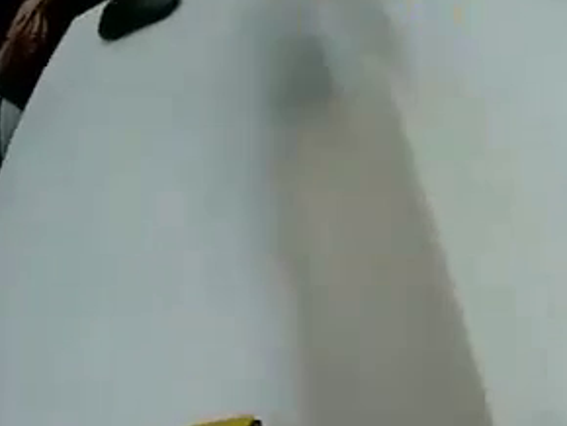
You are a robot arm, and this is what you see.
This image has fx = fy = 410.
line length the surface at (x=257, y=339) to the surface at (x=360, y=292): 4.9 cm.
additional distance the surface at (x=259, y=96) beyond the surface at (x=360, y=292): 8.9 cm.
which nearer the surface at (x=444, y=49) vs the surface at (x=343, y=192): The surface at (x=343, y=192).
